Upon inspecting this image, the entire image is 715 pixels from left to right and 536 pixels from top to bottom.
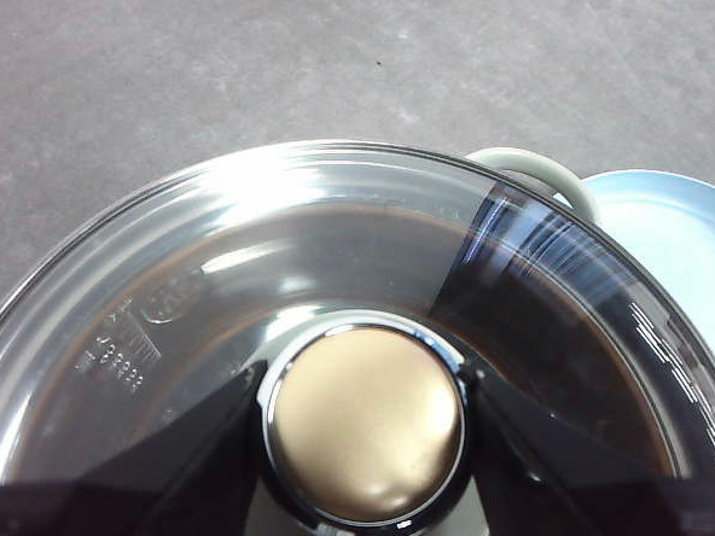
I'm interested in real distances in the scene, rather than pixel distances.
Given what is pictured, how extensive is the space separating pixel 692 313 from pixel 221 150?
12.87 inches

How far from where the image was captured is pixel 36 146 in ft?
1.25

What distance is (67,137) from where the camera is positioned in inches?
15.26

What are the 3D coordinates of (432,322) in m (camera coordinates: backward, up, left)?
(-0.201, -0.020, -0.028)

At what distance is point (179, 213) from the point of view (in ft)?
0.59

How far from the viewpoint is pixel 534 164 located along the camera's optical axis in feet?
0.79

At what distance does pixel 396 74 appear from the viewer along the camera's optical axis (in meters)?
0.43

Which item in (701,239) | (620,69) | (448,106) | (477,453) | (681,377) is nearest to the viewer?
(477,453)

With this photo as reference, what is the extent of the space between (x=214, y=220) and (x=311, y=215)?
0.107ft

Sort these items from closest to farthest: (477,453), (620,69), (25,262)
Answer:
(477,453)
(25,262)
(620,69)

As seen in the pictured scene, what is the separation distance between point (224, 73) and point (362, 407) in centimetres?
38.3

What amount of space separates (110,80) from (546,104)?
0.33 metres

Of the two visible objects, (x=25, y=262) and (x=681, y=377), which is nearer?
(x=681, y=377)

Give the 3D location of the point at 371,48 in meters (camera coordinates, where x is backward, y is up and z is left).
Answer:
(-0.448, 0.179, -0.011)

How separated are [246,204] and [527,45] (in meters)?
0.37

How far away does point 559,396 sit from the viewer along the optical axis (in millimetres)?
188

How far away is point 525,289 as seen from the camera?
188mm

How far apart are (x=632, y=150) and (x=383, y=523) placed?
39.5 cm

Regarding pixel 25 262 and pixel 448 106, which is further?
pixel 448 106

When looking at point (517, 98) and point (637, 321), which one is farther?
point (517, 98)

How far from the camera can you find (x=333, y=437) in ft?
0.33

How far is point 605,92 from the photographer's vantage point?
0.44m

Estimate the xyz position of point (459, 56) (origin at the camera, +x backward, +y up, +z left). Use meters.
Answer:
(-0.449, 0.174, -0.084)
